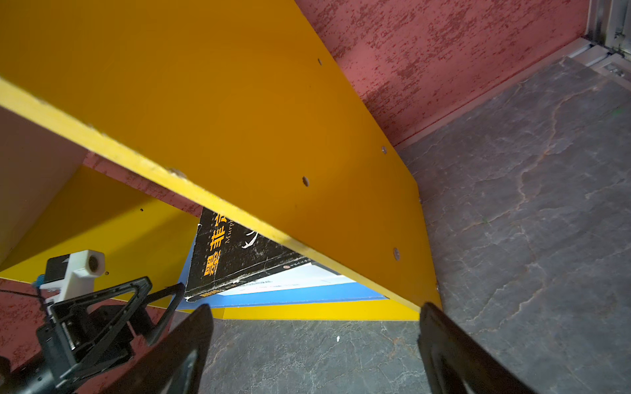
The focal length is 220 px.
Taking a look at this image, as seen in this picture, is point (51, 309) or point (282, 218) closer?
point (282, 218)

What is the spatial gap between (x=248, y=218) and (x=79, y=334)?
0.853 ft

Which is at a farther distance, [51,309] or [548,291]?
[548,291]

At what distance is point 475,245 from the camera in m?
0.300

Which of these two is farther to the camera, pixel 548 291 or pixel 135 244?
pixel 135 244

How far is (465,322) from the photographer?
0.273 m

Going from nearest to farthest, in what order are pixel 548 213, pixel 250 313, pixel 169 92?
pixel 169 92 → pixel 548 213 → pixel 250 313

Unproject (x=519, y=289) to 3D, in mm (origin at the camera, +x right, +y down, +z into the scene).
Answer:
(229, 97, 256)

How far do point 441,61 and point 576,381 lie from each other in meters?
0.393

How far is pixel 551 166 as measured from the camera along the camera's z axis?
0.932 ft

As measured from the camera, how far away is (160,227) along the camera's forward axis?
0.503 metres

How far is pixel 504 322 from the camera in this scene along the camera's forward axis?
0.253 meters

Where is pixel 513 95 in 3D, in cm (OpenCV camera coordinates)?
(31.2, -14.9, 35.2)

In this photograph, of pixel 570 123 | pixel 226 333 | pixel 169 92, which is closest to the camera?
pixel 169 92

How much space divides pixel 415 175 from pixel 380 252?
0.850ft

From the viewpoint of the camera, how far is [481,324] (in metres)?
0.263

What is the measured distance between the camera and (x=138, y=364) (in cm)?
6.6

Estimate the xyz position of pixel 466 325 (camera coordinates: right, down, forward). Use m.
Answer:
(0.180, 0.143, 0.272)

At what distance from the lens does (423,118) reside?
1.438 feet

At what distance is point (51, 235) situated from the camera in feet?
1.206

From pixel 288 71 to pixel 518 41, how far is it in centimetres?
41.4

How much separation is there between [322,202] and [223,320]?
0.572 metres

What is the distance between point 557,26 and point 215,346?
2.843 ft
